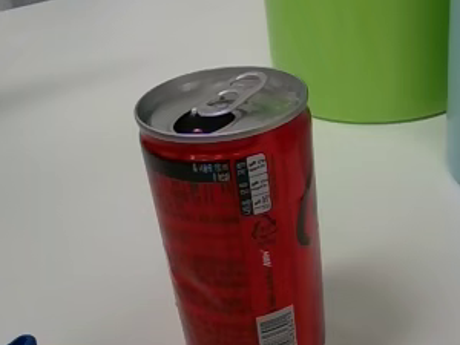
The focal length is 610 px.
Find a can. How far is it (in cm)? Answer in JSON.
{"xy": [235, 226], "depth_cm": 17.1}
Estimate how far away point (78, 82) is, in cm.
52.0
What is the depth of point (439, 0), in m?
0.351
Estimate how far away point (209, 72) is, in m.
0.202
